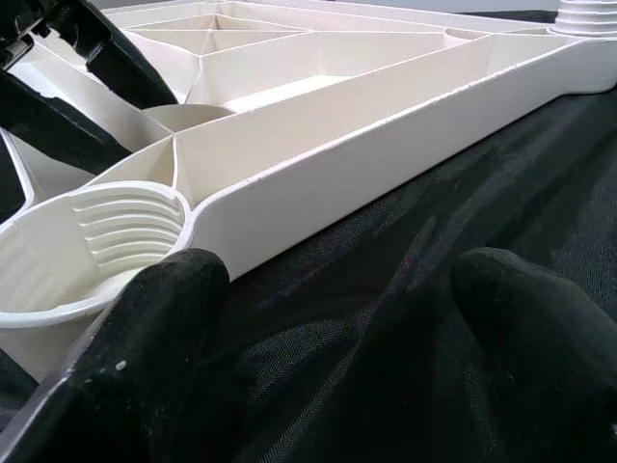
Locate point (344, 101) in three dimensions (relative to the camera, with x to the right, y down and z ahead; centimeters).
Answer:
(2.0, -6.1, 19.4)

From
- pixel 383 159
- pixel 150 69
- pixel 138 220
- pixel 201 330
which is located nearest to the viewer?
pixel 201 330

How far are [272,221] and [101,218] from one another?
53 millimetres

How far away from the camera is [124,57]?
0.202 meters

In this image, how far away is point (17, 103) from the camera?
14.3cm

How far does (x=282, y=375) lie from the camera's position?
106 mm

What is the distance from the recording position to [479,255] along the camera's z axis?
9.4cm

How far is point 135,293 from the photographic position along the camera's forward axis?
0.228ft

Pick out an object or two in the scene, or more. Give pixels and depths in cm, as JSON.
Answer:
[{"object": "black cloth", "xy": [423, 194], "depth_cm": 17.5}]

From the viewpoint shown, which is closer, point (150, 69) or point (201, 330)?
point (201, 330)

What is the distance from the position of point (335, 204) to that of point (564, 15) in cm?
22.5

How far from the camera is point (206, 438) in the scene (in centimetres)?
9.0

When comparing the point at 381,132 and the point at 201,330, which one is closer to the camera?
the point at 201,330

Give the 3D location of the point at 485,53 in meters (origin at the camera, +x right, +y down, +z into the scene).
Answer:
(0.119, -0.112, 0.256)

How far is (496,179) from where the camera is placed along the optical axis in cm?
17.9

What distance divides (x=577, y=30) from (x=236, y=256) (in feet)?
0.863

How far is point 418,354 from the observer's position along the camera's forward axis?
109mm

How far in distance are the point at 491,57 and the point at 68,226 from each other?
266 millimetres
